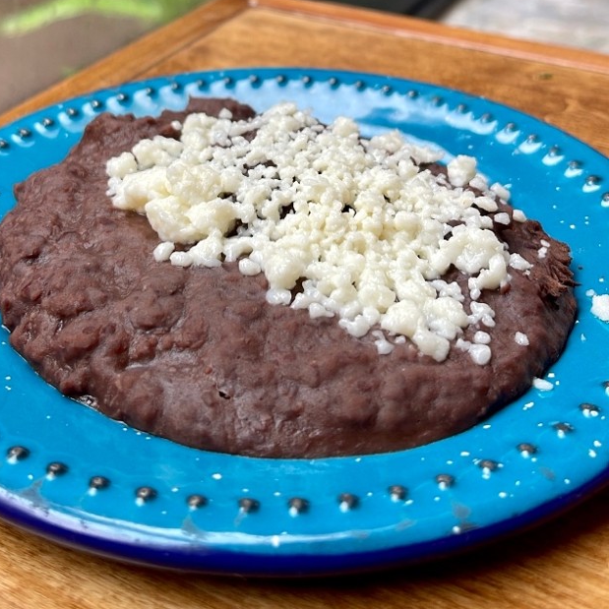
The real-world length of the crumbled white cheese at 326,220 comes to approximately 0.104m.
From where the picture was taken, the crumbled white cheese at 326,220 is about 0.365m away.
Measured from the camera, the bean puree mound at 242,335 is 0.341m away.
